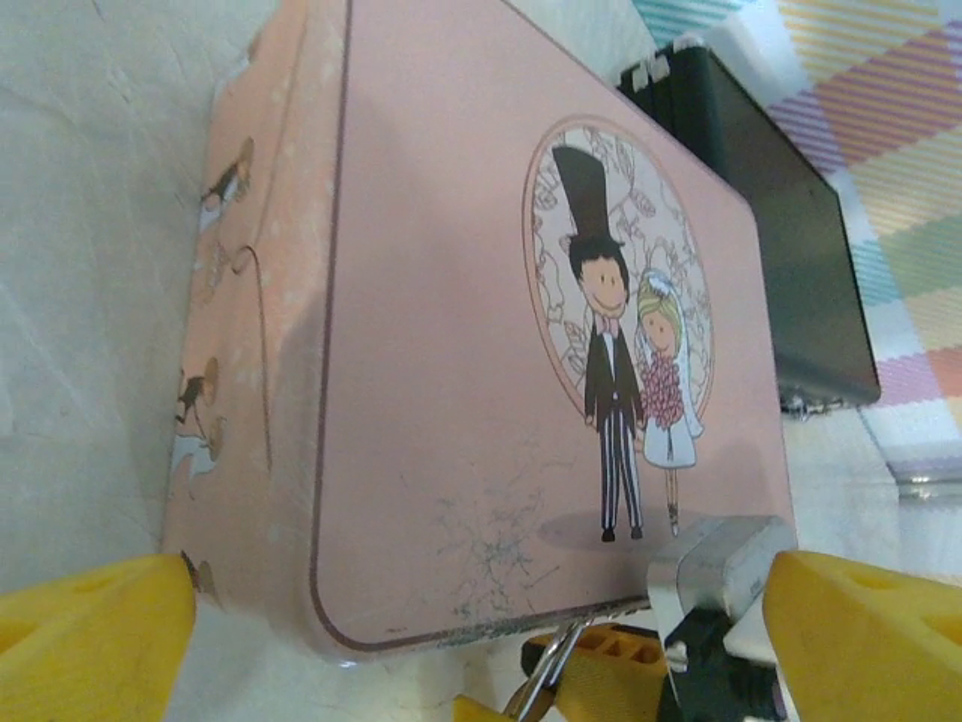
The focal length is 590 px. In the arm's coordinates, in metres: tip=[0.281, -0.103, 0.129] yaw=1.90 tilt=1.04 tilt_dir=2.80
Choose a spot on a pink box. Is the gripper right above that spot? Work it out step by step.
Pink box: at (478, 364)
Where the gripper would land: (372, 578)
Gap right in the picture: about 0.027 m
Gap up in the picture: about 0.048 m
Picture right, in the arm's axes = (cos(yaw), sin(yaw)) = (cos(1.90), sin(1.90)) = (-0.323, 0.946)
Picture up, in the arm's axes = (-sin(yaw), cos(yaw)) = (-0.946, -0.323)
Move = gap right * picture right + gap up * picture up = 0.027 * (-0.323, 0.946) + 0.048 * (-0.946, -0.323) = (-0.054, 0.010) m
Target = tip + move = (0.281, -0.103) + (-0.054, 0.010) = (0.227, -0.093) m
Distance to move = sqrt((-0.054)^2 + 0.010^2) = 0.055 m
Lined up (within 0.02 m)? 0.055 >= 0.02, so no
